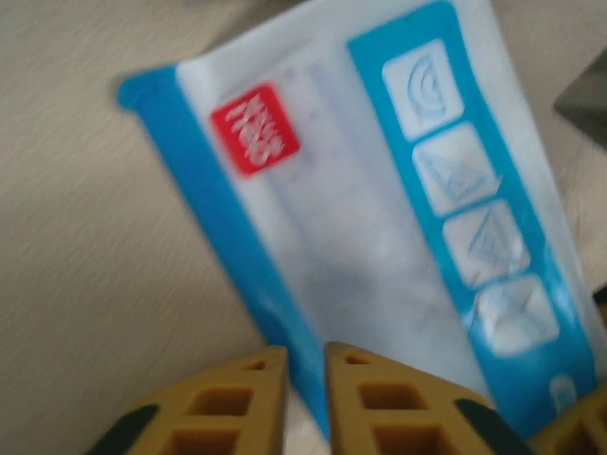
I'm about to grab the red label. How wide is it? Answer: 1.7cm
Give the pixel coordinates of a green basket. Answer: I don't see a green basket.
